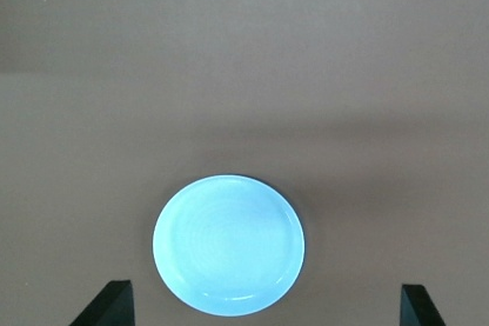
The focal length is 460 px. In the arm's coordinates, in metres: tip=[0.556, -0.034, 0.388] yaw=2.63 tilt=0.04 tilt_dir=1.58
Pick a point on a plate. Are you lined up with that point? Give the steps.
Plate: at (229, 234)
Where the gripper would land: (283, 130)
Error right in the image ≈ -0.068 m
Error up in the image ≈ -0.131 m
Image right, in the arm's axes = (cos(yaw), sin(yaw)) = (cos(2.63), sin(2.63)) = (-0.872, 0.490)
Image up, in the arm's axes = (-sin(yaw), cos(yaw)) = (-0.490, -0.872)
Move = error right × image right + error up × image up = -0.068 × (-0.872, 0.490) + (-0.131) × (-0.490, -0.872) = (0.123, 0.081) m
Target = tip + move = (0.556, -0.034) + (0.123, 0.081) = (0.679, 0.047) m
Length of the move = √(0.123² + 0.081²) = 0.147 m
Lined up (within 0.02 m)? 0.147 ≥ 0.02, so no
